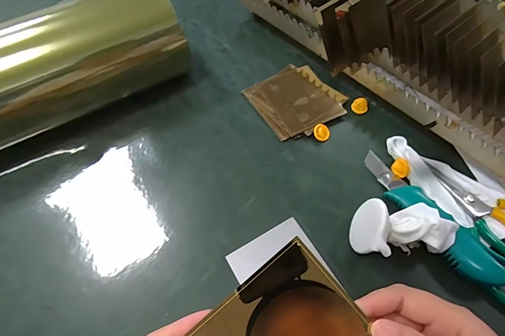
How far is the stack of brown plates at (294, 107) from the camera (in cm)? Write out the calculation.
Endpoints: (276, 136), (346, 96)
Real size: about 10.4 cm
Size in the image = sqrt((346 - 276)^2 + (136 - 96)^2) = 81 px
Focal length: about 320 px
Distance from the camera = focal length * real size / size in the image = 320 * 10.4 / 81 = 41.1 cm
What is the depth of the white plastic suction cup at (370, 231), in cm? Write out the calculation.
Endpoints: (370, 198), (370, 252)
Real size: about 5.2 cm
Size in the image = 252 - 198 = 54 px
Distance from the camera = focal length * real size / size in the image = 320 * 5.2 / 54 = 30.8 cm
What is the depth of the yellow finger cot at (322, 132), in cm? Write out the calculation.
Endpoints: (321, 123), (321, 141)
Real size: about 2.2 cm
Size in the image = 141 - 123 = 18 px
Distance from the camera = focal length * real size / size in the image = 320 * 2.2 / 18 = 39.1 cm
